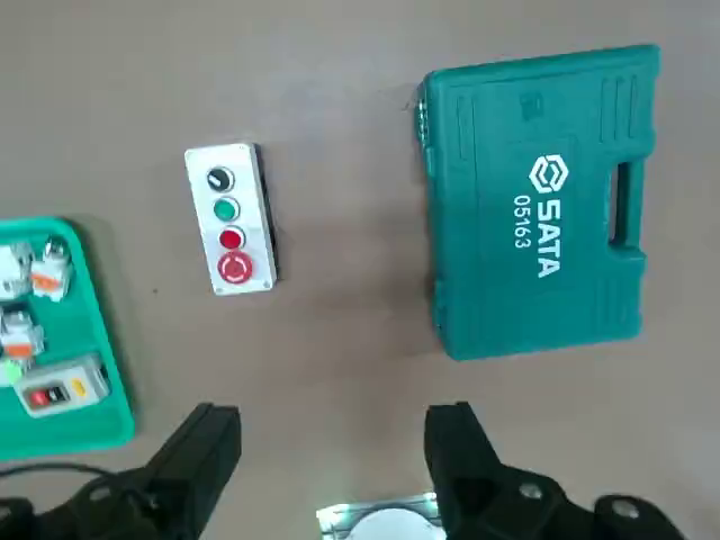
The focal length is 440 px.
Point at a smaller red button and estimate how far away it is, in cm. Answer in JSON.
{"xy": [231, 236], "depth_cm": 48.9}
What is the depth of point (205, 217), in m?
0.49
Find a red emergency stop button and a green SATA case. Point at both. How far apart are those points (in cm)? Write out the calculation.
Red emergency stop button: pixel (236, 263), depth ≈ 49.5 cm
Green SATA case: pixel (536, 145), depth ≈ 47.7 cm
Gap across the image ≈ 35.8 cm
Depth gap = 49.5 − 47.7 = 1.8 cm
Total distance = √(gap across the image² + depth gap²) = √(35.8² + 1.8²) = 35.8 cm
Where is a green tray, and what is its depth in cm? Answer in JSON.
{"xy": [73, 323], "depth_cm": 59.4}
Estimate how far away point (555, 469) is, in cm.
70.0
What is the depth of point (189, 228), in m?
0.56
